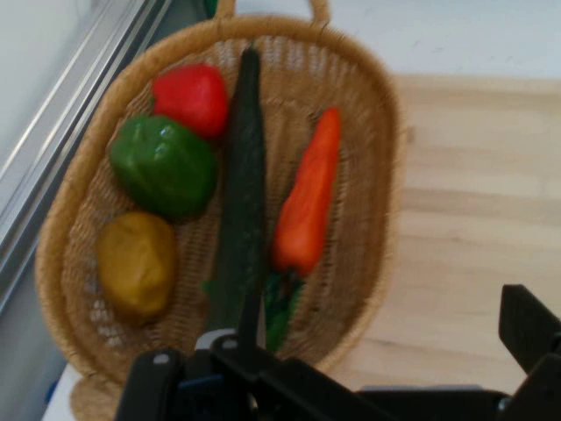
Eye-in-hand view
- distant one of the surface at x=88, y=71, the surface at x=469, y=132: The surface at x=88, y=71.
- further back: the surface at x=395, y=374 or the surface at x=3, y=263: The surface at x=3, y=263.
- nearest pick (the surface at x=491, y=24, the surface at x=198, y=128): The surface at x=198, y=128.
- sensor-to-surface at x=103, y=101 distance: 18.3 inches.
